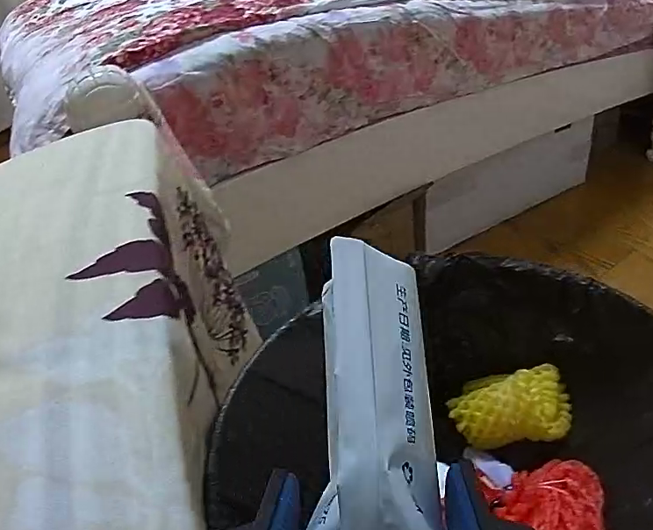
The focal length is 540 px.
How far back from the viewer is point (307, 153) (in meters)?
0.841

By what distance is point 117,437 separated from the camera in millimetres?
173

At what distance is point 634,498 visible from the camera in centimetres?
23.0

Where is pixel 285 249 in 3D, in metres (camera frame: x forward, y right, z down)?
(0.914, -0.069, -0.027)

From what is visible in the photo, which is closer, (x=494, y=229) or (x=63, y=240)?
(x=63, y=240)

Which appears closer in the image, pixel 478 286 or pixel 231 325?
pixel 478 286

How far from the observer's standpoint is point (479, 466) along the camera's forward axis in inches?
12.00

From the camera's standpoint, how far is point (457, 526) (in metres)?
0.094

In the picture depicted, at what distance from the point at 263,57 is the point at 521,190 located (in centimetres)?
83.8

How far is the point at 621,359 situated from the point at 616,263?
3.381 ft

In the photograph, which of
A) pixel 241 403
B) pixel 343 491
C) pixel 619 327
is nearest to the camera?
pixel 343 491

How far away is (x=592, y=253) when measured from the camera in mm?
1215

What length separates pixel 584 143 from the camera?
1372 millimetres

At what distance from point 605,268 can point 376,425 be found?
49.13 inches

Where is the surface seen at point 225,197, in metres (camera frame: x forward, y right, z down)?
(0.790, -0.150, -0.102)

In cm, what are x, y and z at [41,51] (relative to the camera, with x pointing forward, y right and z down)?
(93.0, -57.9, -45.5)

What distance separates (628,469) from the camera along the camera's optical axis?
0.246 metres

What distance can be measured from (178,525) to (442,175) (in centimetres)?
99.5

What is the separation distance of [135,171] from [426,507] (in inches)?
11.73

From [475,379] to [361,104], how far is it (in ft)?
2.006

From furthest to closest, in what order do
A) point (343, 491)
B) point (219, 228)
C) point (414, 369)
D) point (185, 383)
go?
point (219, 228) > point (185, 383) > point (414, 369) > point (343, 491)

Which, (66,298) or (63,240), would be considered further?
(63,240)

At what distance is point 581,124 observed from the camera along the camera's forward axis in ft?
4.327
